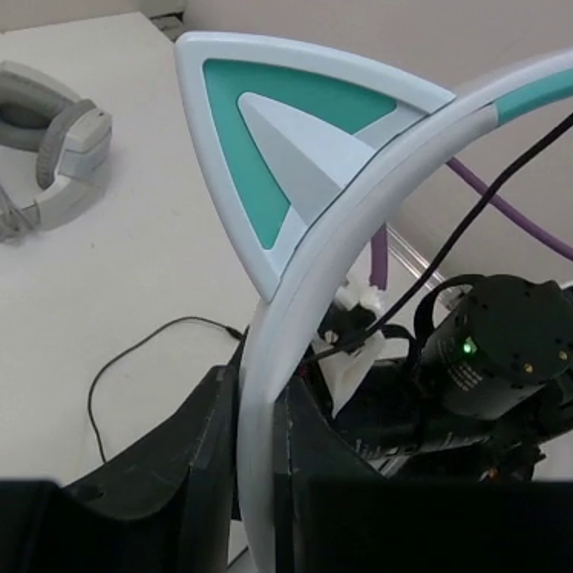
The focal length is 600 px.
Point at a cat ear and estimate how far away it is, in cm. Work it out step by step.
Pixel: (288, 118)
Endpoints: (184, 36), (346, 185)
Apparent size = √((346 - 184)² + (185 - 36)²) = 220 px
Actual size ≈ 4.3 cm
Distance = focal length · actual size / apparent size = 600 · 4.3 / 220 = 11.7 cm
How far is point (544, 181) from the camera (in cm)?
75.2
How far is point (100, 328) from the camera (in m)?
0.602
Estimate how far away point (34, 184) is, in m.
0.665
